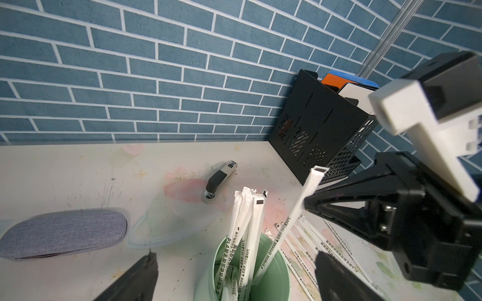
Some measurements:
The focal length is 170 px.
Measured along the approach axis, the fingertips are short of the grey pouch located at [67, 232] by 13.9 centimeters.
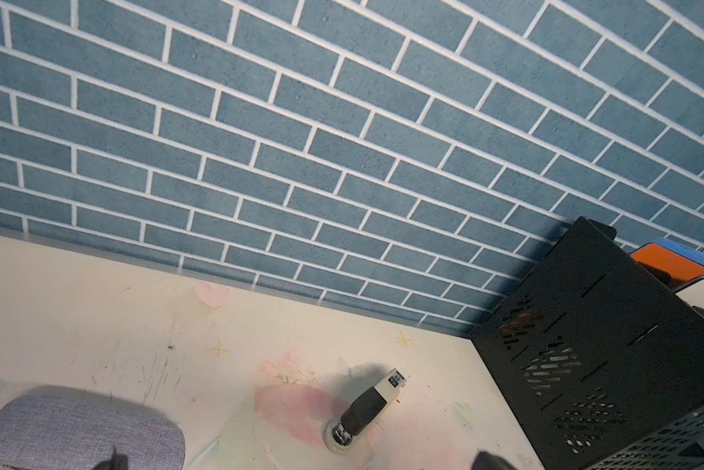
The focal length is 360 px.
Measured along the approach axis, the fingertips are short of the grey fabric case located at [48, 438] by 15.0 centimeters.
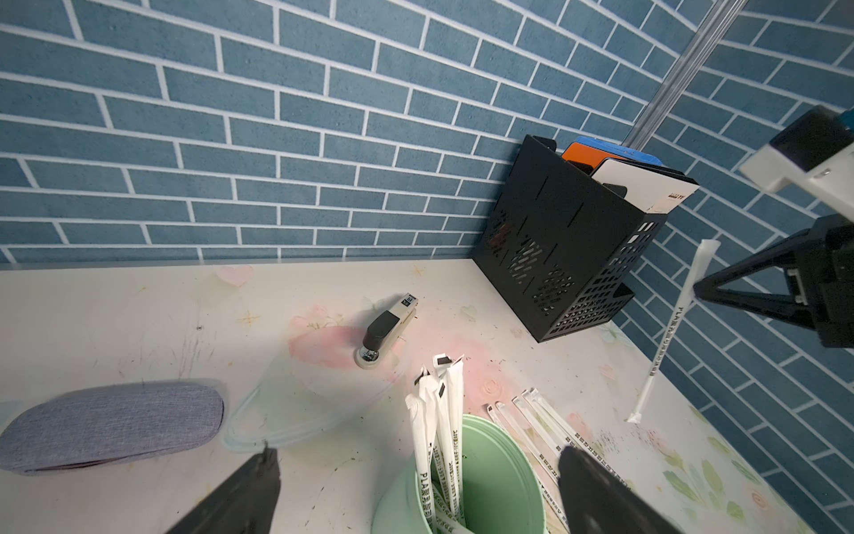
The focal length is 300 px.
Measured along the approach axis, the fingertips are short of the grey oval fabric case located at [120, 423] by 13.9 centimeters.
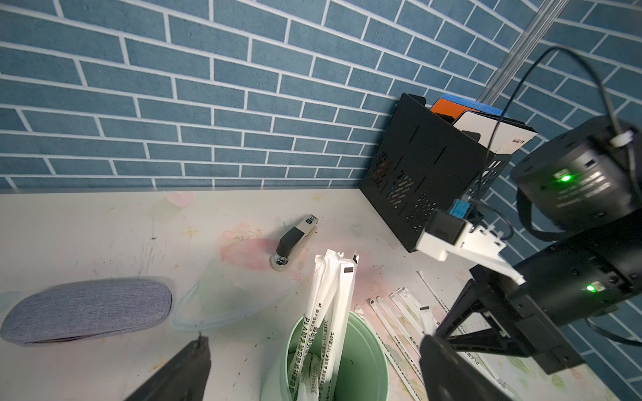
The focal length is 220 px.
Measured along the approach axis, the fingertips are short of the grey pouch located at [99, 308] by 14.3 centimeters.
